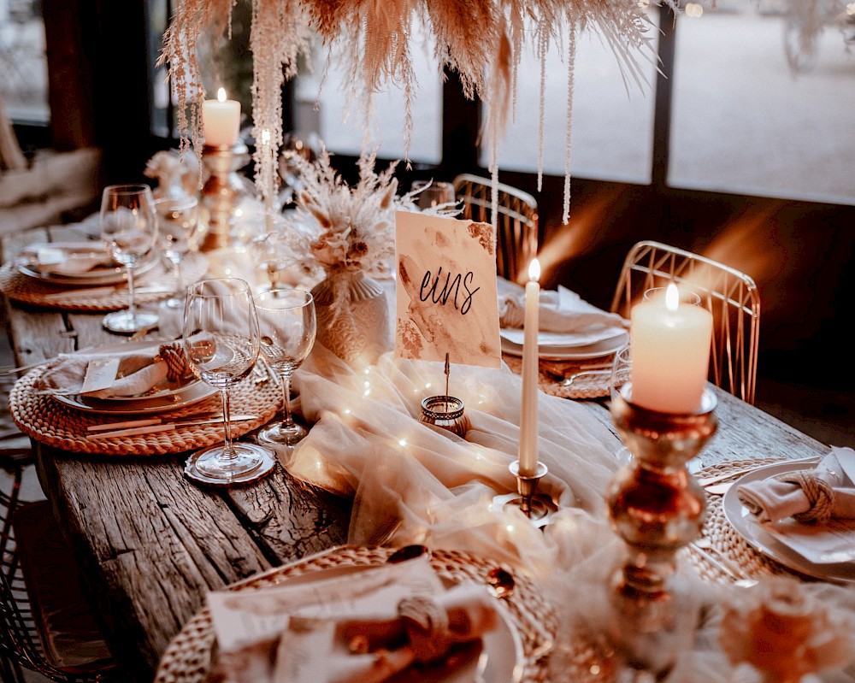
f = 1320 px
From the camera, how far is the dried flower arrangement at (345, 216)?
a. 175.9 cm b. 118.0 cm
a
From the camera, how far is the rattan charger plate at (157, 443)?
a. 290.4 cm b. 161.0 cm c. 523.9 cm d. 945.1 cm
b
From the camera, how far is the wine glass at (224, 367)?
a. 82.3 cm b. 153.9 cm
b
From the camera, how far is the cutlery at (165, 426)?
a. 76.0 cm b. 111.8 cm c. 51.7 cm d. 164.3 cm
d
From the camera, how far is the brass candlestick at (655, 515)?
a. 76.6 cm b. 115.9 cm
b
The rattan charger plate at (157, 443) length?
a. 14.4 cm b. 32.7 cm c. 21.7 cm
b
